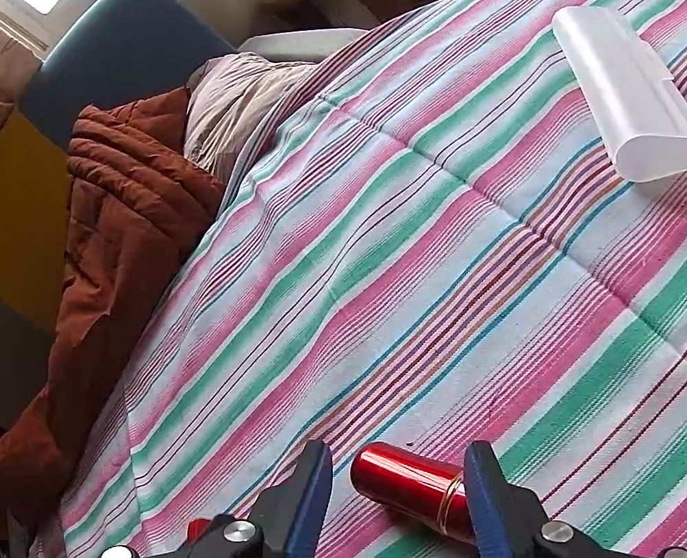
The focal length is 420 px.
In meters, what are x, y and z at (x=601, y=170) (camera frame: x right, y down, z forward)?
(0.125, -0.059, 0.176)

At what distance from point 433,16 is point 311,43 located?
0.786 ft

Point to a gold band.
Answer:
(446, 504)

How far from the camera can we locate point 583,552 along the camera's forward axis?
0.056 metres

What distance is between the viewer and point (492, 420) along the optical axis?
15.6 centimetres

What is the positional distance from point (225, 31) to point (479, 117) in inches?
38.37

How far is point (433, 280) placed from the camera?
0.685 ft

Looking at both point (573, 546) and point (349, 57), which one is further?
point (349, 57)

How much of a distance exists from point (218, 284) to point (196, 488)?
157 mm

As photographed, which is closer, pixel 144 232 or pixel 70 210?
pixel 144 232

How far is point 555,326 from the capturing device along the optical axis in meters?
0.158

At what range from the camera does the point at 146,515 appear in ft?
0.860

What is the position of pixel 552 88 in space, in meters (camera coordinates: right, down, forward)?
(0.124, -0.124, 0.221)

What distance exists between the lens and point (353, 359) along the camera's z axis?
214mm

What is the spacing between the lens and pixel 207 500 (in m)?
0.233

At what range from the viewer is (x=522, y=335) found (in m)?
0.166

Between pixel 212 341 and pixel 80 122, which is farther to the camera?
pixel 80 122

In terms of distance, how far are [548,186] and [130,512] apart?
0.380 meters
